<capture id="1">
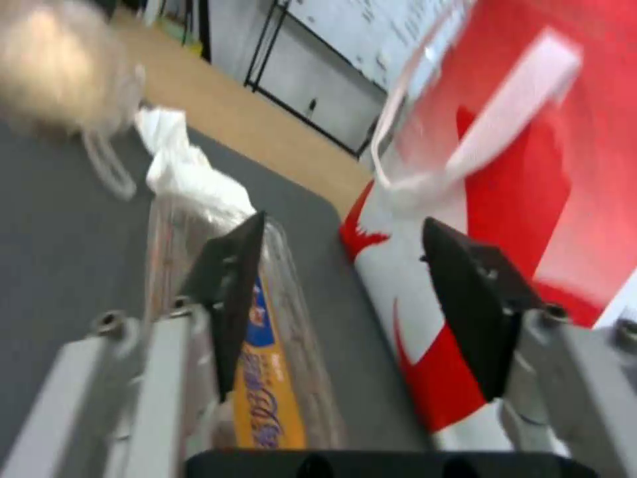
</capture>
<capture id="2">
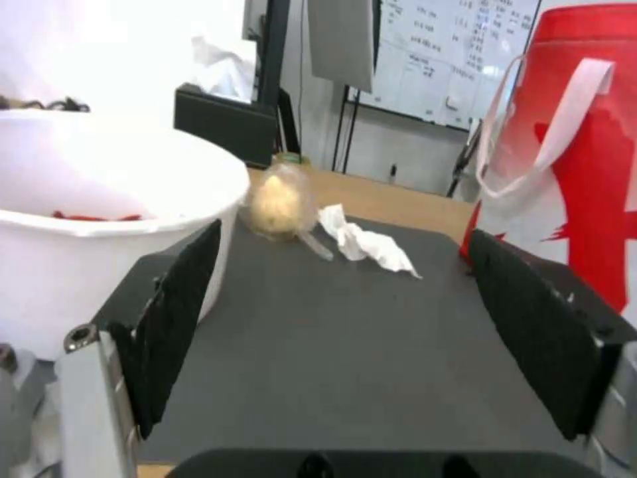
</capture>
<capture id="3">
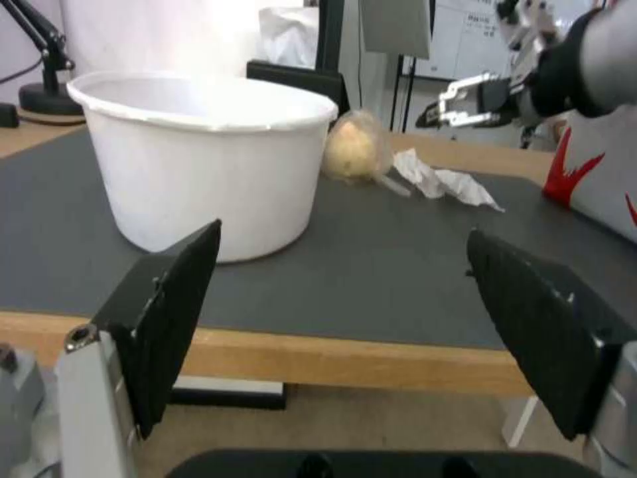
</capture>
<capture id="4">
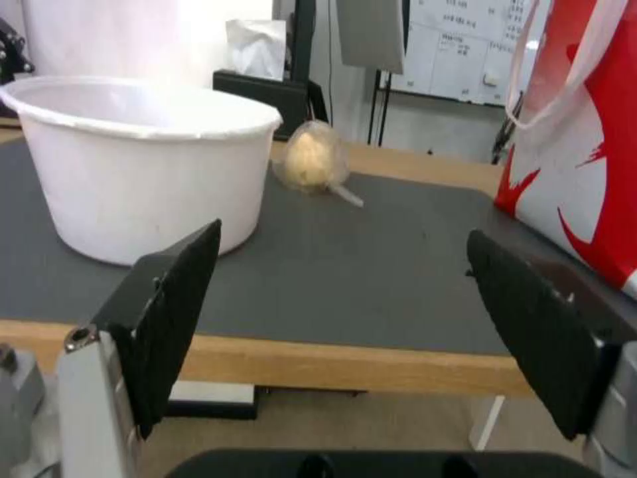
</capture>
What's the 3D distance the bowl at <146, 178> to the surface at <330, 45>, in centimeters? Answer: 300.7 centimetres.
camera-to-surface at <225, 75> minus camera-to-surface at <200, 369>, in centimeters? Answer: 46.3 centimetres.
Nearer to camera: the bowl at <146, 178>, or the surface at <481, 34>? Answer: The bowl at <146, 178>.
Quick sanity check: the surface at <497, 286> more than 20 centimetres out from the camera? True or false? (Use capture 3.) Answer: False.
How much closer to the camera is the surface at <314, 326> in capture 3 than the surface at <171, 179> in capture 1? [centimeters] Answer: 5.6 centimetres.
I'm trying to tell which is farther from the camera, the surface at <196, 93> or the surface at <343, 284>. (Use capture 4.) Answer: The surface at <196, 93>.
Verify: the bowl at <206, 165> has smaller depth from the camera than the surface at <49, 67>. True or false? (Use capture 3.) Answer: True.
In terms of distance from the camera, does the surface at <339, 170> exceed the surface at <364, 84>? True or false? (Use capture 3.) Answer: False.
